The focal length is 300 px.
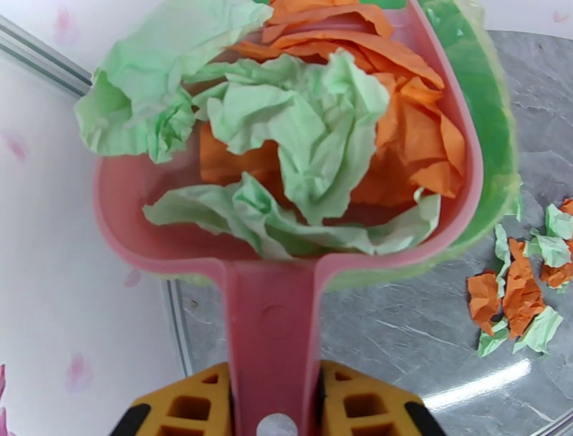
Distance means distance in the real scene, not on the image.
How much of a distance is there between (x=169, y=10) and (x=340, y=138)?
8.1cm

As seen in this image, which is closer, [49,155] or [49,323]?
[49,323]

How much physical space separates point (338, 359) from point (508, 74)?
521mm

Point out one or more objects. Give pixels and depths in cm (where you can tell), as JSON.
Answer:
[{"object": "table", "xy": [400, 337], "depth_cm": 34.0}, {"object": "green-lined bin", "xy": [490, 122]}, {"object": "pink dustpan", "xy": [272, 315], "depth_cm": 7.2}]

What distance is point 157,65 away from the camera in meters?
0.086

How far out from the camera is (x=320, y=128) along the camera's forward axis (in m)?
0.084

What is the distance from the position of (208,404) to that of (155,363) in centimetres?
42.4

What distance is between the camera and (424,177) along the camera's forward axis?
0.268ft

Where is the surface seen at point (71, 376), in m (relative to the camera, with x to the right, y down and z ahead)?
(-0.254, 0.186, 0.258)

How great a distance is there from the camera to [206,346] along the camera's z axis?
406mm

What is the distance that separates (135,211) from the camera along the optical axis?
10.2 centimetres

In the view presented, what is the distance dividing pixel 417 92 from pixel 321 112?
1.32 inches

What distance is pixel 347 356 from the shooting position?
0.354 metres

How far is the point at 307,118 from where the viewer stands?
84 millimetres

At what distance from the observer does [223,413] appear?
0.207ft

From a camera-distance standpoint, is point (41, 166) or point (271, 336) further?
point (41, 166)

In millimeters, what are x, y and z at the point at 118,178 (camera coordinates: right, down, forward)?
(-58, -16, 95)
